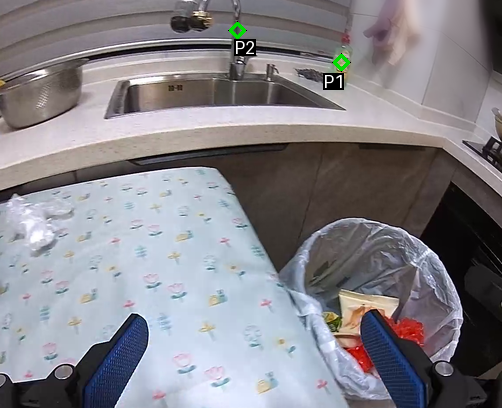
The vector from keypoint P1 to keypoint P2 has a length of 428 mm.
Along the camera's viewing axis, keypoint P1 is 911 mm out.
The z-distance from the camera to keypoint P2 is 739 mm.
